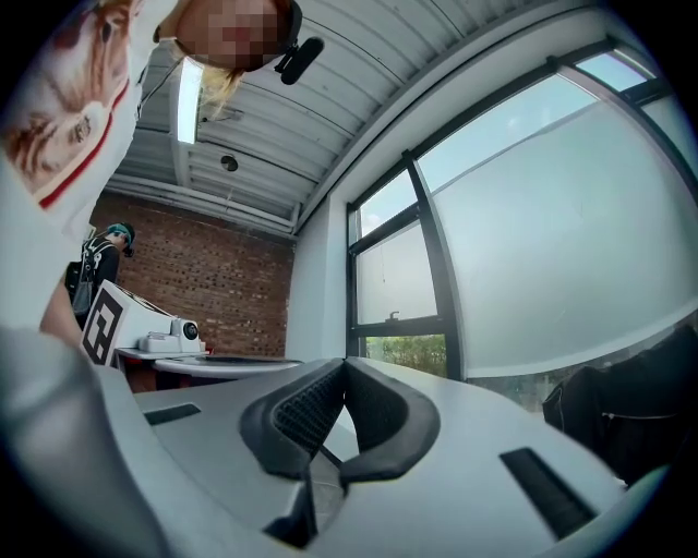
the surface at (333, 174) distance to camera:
1.59 metres
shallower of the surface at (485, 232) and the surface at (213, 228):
the surface at (485, 232)
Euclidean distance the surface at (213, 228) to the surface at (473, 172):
2.75 metres
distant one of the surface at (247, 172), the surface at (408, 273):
the surface at (247, 172)
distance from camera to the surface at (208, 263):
1.63 metres
